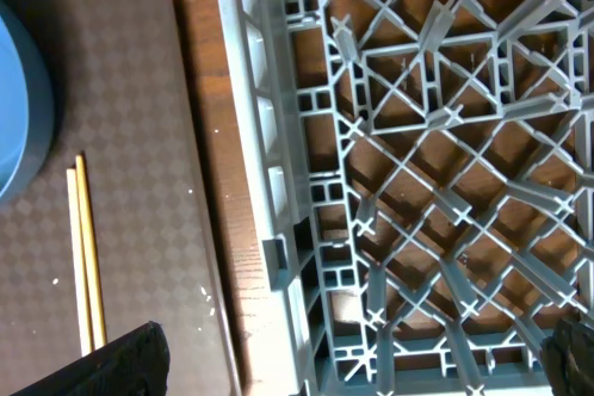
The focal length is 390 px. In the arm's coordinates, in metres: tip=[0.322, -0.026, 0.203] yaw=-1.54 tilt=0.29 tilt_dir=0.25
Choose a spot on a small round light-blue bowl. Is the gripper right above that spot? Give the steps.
Small round light-blue bowl: pixel (13, 103)
Spot straight below the gripper: (370, 219)
Offset right in the image: about -0.285 m
Offset up in the image: about 0.091 m
Image right, in the arm's axes = (cos(yaw), sin(yaw)) = (cos(-1.54), sin(-1.54)) = (0.031, -1.000)
Image up, in the arm's axes = (-sin(yaw), cos(yaw)) = (1.000, 0.031)
Move = offset right * image right + offset up * image up = -0.285 * (0.031, -1.000) + 0.091 * (1.000, 0.031) = (0.082, 0.288) m
Goal = tip + move = (0.322, -0.026) + (0.082, 0.288) = (0.404, 0.262) m
Distance to move = sqrt(0.082^2 + 0.288^2) = 0.299 m
Lined up (within 0.02 m)? 0.299 >= 0.02, so no
